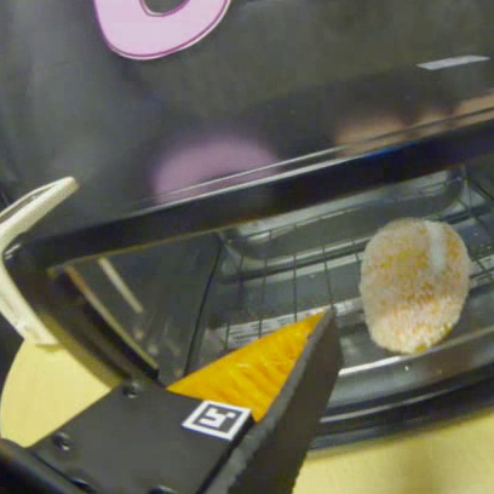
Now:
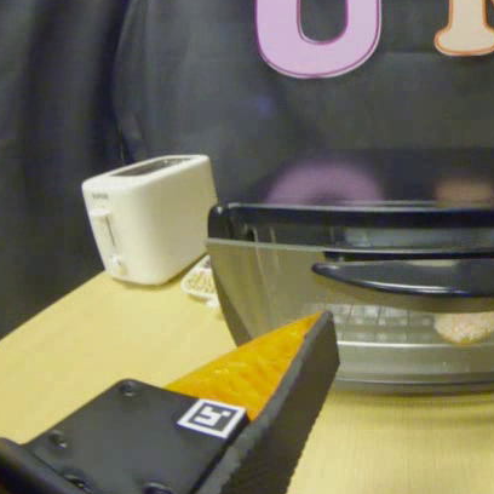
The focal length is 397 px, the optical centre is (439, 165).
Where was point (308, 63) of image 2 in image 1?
[159, 39]
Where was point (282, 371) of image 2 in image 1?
on the gripper
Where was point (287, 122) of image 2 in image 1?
[153, 114]
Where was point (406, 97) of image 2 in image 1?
[275, 48]
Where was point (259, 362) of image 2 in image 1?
on the gripper
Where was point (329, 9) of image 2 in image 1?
out of view
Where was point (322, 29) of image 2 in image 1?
out of view
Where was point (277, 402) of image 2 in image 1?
on the gripper
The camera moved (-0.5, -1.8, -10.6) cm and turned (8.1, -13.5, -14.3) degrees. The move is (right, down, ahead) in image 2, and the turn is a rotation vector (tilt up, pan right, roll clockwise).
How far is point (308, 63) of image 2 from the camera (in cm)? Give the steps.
Match in image 1: (159, 39)
Lens distortion: too large to triangulate
Depth ~ 70.6 cm
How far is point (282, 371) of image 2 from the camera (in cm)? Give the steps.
Match in image 1: it moves with the camera, so can't triangulate
Depth ~ 9.3 cm
